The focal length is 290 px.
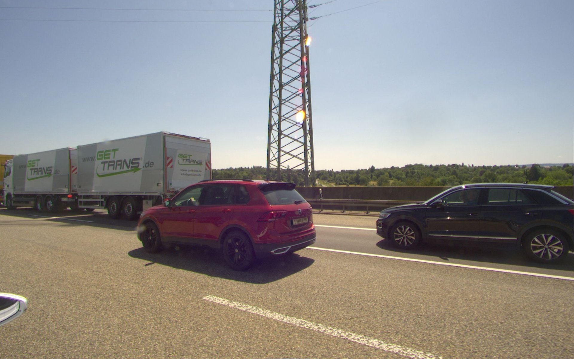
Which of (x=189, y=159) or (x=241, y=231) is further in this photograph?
(x=189, y=159)

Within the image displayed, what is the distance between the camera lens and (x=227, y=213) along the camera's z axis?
216 inches

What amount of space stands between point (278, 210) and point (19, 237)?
891 cm

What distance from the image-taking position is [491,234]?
19.9 ft

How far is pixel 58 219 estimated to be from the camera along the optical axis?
45.3 feet

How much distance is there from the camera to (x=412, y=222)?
7.15m

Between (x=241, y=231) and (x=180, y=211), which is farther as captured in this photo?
(x=180, y=211)

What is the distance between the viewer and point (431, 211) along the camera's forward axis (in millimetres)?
6710

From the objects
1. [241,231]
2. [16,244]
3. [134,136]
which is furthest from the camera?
[134,136]

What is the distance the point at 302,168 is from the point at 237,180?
147 ft

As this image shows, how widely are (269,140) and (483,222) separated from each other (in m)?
40.7

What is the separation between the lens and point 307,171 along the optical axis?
44122 millimetres

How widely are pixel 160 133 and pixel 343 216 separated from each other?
9.38m

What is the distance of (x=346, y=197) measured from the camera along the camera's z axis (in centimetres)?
1702

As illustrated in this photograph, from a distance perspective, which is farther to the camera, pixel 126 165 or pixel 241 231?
pixel 126 165

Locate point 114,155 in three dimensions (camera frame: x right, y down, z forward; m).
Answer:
(-8.10, -1.34, 13.79)

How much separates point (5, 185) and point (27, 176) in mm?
6815

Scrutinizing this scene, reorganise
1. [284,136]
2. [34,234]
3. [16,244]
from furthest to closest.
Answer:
[284,136], [34,234], [16,244]

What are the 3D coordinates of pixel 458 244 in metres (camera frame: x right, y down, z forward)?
(3.77, 1.25, 6.47)

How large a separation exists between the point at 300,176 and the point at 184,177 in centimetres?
3223

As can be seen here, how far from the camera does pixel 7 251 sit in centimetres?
693

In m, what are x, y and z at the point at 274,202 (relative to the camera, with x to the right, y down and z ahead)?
(-0.22, 0.30, 5.23)

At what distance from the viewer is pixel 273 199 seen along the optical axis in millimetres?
5247
